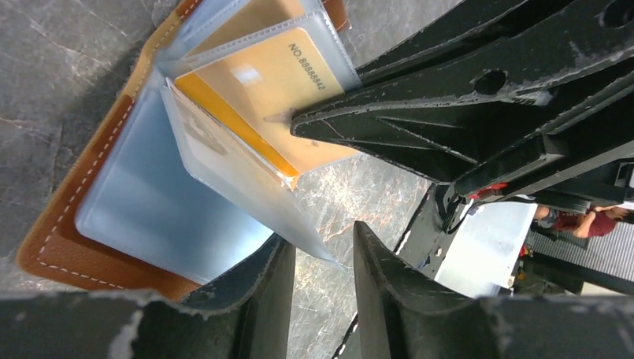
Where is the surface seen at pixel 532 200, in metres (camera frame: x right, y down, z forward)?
(0.231, 0.022, 0.354)

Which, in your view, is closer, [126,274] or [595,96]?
[595,96]

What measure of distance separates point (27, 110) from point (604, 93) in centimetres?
17.1

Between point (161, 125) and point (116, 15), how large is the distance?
0.042 m

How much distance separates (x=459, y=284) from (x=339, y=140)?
1.441 ft

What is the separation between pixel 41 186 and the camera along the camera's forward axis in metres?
0.116

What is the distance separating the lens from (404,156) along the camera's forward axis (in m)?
0.154

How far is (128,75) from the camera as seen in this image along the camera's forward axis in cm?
12.8

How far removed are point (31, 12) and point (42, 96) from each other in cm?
2.4

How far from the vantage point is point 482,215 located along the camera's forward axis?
1.669 ft

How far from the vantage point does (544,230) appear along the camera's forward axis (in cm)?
329.3

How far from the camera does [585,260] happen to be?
3274mm

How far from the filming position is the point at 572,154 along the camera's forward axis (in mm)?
113

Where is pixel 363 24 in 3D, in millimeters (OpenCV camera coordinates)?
(30, -99, 218)

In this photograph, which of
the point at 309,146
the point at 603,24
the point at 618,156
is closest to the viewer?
the point at 603,24

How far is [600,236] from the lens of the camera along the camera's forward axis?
3.139 m

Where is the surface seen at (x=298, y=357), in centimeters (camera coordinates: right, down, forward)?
(-1.4, 12.8, 24.3)

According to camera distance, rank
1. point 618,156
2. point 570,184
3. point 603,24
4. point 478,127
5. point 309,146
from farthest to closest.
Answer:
1. point 570,184
2. point 309,146
3. point 478,127
4. point 618,156
5. point 603,24

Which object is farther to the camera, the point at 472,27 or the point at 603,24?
the point at 472,27

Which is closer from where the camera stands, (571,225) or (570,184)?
(570,184)

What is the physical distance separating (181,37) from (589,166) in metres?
0.153

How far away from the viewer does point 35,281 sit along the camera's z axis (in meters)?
0.120
